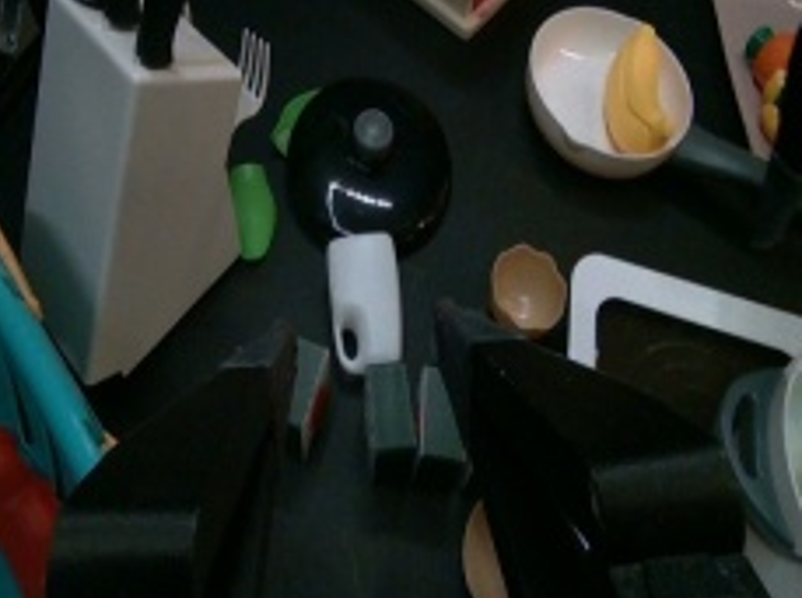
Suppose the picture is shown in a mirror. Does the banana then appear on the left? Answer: yes
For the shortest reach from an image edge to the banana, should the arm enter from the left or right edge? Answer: right
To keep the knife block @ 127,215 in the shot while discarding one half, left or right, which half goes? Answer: right
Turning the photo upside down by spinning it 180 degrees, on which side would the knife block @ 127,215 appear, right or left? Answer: right
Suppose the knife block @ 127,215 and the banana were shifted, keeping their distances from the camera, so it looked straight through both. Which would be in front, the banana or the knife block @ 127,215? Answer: the knife block
